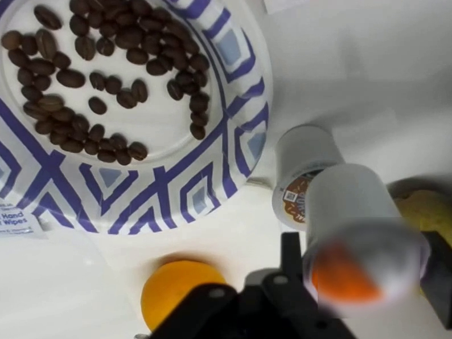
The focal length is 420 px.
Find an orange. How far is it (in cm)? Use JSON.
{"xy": [180, 275], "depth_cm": 28.7}
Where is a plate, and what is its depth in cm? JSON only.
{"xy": [152, 195], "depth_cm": 24.0}
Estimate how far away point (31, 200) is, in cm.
21.7
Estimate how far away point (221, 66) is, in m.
0.19
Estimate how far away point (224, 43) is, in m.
0.17
